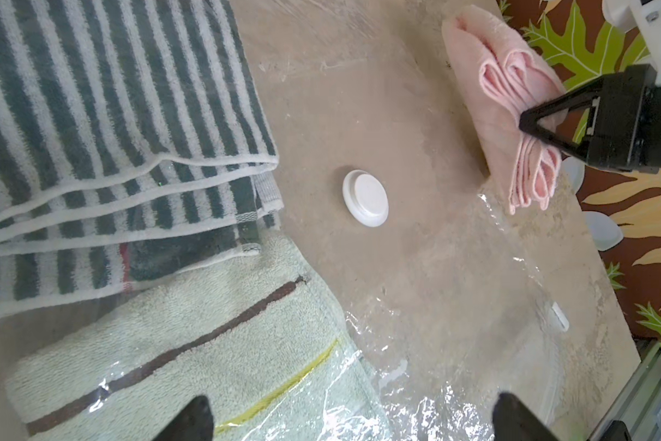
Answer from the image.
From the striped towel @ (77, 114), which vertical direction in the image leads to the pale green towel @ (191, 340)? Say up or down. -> down
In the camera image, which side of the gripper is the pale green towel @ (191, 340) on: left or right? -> left
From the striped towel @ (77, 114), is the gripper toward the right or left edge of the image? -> right
